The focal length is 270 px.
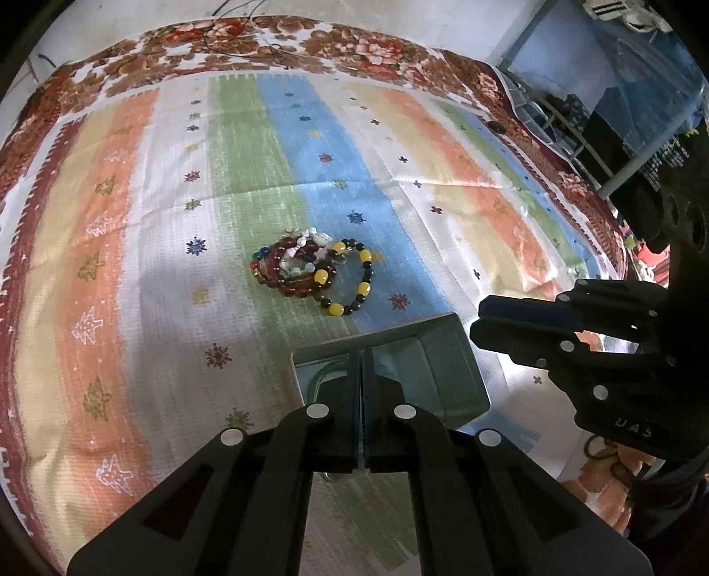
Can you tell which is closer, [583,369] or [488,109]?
[583,369]

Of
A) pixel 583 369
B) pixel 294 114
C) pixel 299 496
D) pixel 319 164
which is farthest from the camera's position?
pixel 294 114

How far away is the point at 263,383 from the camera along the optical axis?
8.34 inches

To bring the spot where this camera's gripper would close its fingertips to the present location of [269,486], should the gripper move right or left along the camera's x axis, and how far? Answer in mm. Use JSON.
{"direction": "left", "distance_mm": 21}

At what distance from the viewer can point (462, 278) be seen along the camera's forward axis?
335 mm

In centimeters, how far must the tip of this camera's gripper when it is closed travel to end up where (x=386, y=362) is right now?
12.9

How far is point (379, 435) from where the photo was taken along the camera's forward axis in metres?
0.073

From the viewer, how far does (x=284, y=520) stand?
4.0 centimetres

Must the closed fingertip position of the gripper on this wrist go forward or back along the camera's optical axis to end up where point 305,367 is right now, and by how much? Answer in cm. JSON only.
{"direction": "forward", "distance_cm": 8.9}

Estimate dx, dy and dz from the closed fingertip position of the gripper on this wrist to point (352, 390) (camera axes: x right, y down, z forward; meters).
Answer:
(-0.002, -0.001, -0.039)

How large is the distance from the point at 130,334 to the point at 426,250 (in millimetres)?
345

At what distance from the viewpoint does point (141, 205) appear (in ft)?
0.768

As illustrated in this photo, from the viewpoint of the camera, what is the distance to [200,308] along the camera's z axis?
0.219 metres

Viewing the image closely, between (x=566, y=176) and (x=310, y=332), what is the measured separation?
108.8 cm

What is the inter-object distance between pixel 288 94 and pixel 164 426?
56.8 cm

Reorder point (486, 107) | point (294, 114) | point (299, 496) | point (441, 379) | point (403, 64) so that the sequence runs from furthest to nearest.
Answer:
point (486, 107)
point (403, 64)
point (294, 114)
point (441, 379)
point (299, 496)

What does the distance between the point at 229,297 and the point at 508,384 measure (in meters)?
0.331

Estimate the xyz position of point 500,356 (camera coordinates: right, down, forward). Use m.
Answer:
(0.173, 0.078, 0.298)

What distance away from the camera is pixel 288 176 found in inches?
12.66

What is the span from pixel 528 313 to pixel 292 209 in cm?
27.0

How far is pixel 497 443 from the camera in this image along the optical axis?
0.061m

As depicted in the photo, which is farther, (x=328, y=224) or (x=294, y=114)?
(x=294, y=114)

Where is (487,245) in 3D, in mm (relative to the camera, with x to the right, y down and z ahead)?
(203, -75, 395)

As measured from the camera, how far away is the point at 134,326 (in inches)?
7.20

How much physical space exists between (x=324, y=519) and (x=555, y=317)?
225mm

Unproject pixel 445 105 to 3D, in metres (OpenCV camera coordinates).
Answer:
(0.272, -0.593, 0.681)

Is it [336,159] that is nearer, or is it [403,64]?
[336,159]
